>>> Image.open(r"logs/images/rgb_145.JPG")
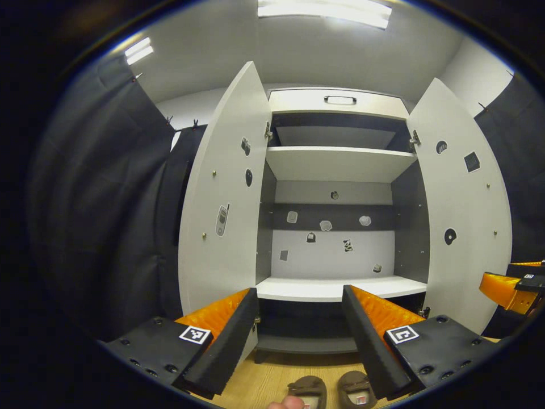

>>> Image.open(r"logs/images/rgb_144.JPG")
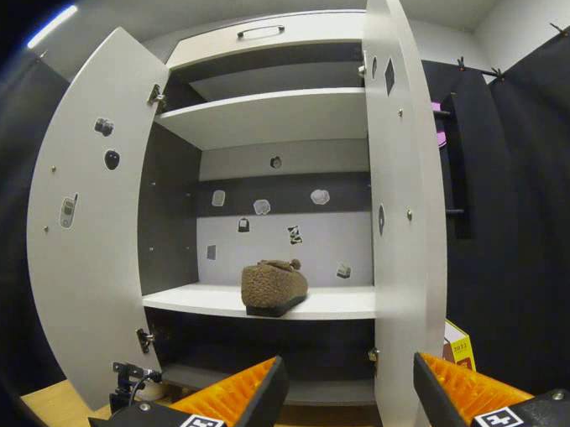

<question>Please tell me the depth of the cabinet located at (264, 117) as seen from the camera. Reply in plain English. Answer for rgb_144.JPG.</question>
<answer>In camera coordinates, the cabinet located at (264, 117) has a depth of 59.4 cm.</answer>
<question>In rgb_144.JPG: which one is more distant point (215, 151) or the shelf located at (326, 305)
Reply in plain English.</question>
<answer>As for point (215, 151) and the shelf located at (326, 305), the farther away is point (215, 151).</answer>
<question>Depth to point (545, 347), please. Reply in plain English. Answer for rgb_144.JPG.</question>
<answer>The estimated depth of point (545, 347) from the camera is 43.2 cm.</answer>
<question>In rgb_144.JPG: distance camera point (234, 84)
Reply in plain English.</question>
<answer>Seen from the camera, point (234, 84) lies at a depth of 66.5 cm.</answer>
